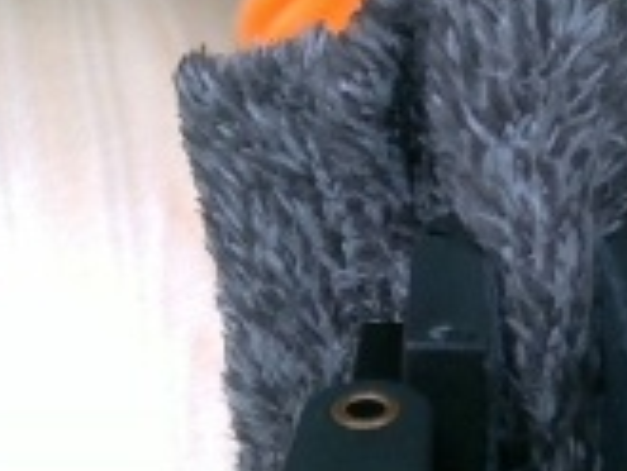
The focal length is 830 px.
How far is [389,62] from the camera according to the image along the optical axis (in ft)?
0.309

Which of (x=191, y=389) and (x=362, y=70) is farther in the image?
(x=191, y=389)

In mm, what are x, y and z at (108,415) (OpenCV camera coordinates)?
(-47, 43, 206)

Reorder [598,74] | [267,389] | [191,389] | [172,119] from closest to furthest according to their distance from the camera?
[598,74] < [267,389] < [191,389] < [172,119]

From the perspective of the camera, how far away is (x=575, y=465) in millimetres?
82

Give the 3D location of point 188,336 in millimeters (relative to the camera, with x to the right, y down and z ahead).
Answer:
(-30, 25, 215)

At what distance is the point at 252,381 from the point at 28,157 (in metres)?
0.158

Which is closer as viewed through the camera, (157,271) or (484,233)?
(484,233)

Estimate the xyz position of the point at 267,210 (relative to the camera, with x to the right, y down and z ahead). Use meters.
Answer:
(-0.005, -0.003, 0.101)

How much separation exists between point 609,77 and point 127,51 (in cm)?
19.9

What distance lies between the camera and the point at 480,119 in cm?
8.8

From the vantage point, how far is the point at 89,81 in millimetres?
254

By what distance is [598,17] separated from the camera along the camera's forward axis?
0.276 feet

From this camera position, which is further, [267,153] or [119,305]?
[119,305]

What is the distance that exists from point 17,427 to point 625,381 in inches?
6.53

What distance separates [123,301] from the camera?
0.722ft

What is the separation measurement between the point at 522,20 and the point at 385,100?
0.060 ft

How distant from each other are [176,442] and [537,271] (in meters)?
0.137

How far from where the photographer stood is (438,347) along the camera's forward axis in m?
0.072

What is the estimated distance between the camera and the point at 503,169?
87 millimetres

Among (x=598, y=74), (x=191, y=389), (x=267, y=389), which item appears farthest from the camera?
(x=191, y=389)

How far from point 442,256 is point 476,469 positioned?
23 mm

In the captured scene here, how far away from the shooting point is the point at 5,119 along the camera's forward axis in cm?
24.9
